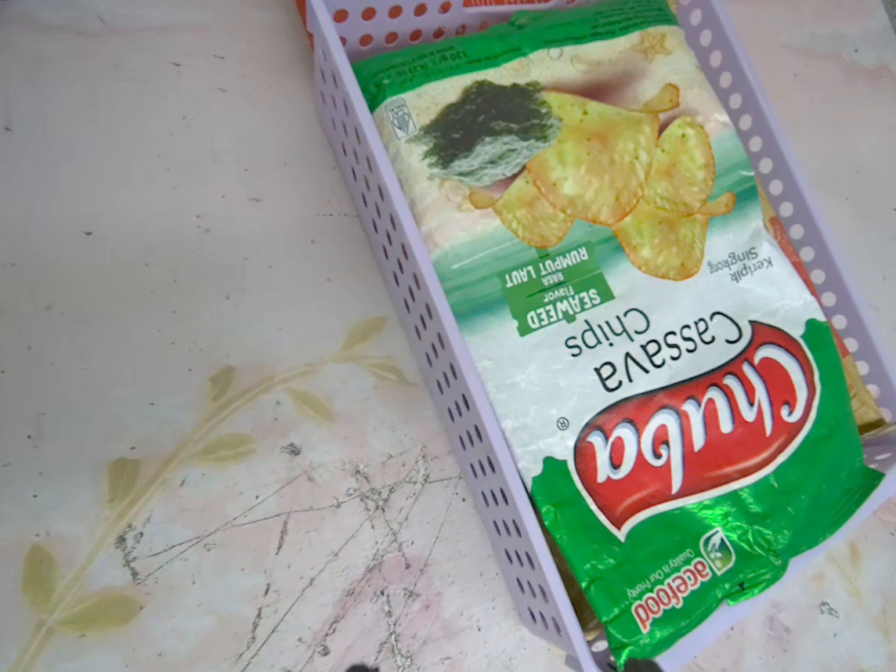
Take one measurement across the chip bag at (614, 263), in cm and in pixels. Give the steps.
True size ≈ 28.7 cm
Edge pixels: (508, 23), (760, 591)
Size in pixels = √((760 − 508)² + (591 − 23)²) = 621 px
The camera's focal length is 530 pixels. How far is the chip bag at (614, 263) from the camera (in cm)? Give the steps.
Distance = focal length × true size / size in pixels = 530 × 28.7 / 621 = 24.5 cm
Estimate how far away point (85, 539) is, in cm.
22.8
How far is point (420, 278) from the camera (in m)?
0.232
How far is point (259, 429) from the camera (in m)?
0.261
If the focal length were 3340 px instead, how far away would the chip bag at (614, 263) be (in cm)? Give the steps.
Distance = focal length × true size / size in pixels = 3340 × 28.7 / 621 = 154.4 cm
